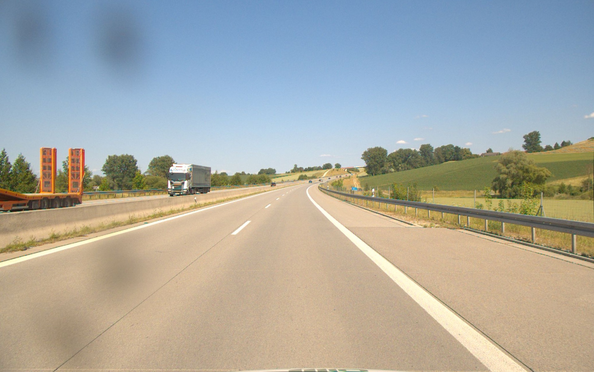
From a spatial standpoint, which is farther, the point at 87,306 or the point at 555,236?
the point at 555,236

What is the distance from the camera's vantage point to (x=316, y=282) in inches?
317

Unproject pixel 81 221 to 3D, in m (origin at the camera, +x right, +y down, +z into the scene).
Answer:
(-6.90, 1.16, 15.68)

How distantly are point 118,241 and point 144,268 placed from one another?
473cm

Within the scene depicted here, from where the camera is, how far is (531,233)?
1659cm

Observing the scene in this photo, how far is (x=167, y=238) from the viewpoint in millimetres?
14440

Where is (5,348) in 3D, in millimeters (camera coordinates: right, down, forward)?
(-2766, 1473, 4664)

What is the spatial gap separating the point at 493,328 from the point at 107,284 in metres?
5.62

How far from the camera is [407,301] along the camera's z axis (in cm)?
679

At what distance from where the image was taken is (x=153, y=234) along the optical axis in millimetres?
15435

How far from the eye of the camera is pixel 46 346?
468cm

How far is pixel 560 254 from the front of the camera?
38.4 feet

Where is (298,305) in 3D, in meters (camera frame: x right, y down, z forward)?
(-0.04, 1.51, 6.48)

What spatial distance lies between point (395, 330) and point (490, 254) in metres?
7.11

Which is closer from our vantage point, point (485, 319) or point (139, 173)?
point (485, 319)

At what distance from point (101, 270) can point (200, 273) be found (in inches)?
70.4

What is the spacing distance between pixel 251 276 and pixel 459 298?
11.3 feet

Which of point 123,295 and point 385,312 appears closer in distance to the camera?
point 385,312

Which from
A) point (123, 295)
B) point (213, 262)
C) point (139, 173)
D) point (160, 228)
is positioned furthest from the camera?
point (139, 173)

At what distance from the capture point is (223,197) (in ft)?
154

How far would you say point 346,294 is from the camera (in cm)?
715

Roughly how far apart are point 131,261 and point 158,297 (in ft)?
11.6

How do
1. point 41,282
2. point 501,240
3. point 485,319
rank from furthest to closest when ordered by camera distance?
point 501,240 > point 41,282 > point 485,319
